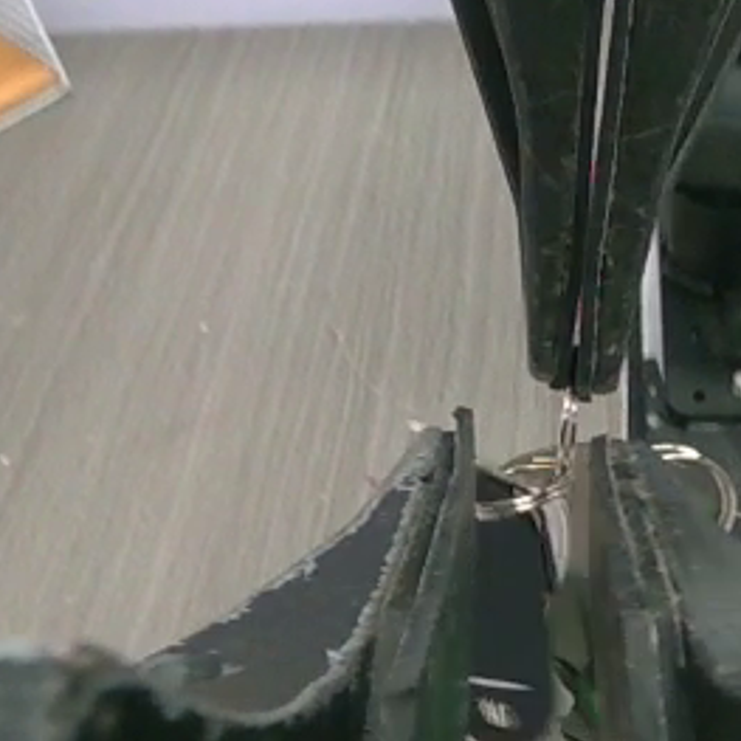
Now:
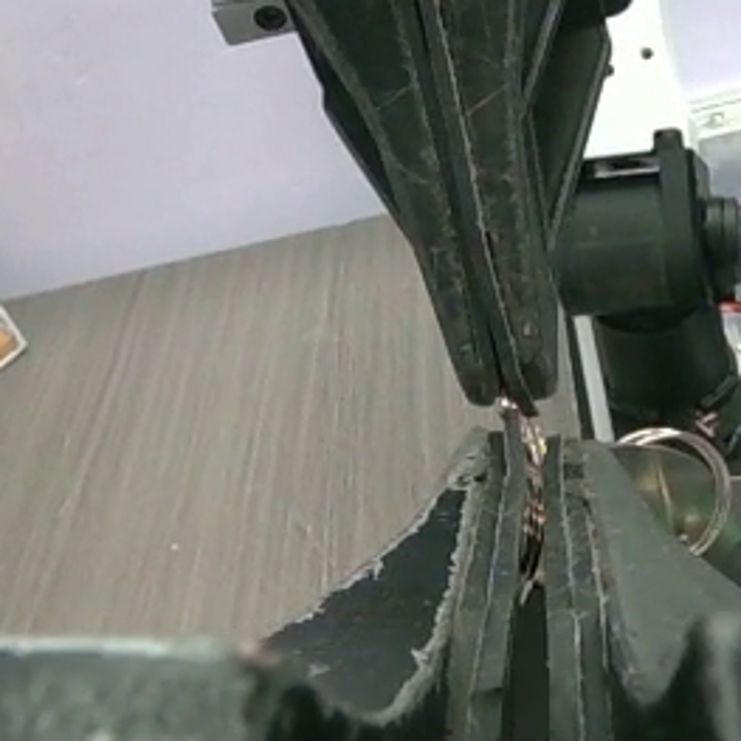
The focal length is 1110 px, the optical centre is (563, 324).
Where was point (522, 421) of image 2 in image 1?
moved
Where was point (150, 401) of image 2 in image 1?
[192, 171]
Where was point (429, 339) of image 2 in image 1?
[486, 163]
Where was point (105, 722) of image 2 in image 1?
on the gripper
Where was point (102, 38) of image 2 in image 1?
out of view
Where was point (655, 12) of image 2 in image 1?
out of view
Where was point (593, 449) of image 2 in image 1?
moved
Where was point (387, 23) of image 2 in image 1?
moved
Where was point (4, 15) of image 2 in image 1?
out of view
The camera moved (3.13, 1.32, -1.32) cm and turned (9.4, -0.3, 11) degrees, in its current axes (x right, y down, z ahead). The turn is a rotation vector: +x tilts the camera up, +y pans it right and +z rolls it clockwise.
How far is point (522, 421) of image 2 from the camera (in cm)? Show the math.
Match in image 1: it moved, so can't triangulate
Depth by eye ≈ 16.0 cm
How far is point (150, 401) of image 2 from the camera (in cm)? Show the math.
Match in image 1: (192, 171)
Lens distortion: small
Without the rotation = (192, 171) rotated by (-9.4, 0.3, -11) degrees = (195, 426)
Parallax in x = 195 - 150 = 45 px
Pixels from centre = 195 - 563 = -368 px
Depth = (focal length × move right - pixels from centre × move ahead) / parallax = (1110 × 3.13 - (-368) × (-1.32)) / 45 = (3474.3 - 485.76) / 45 = 2988.54 / 45 = 66.4 cm
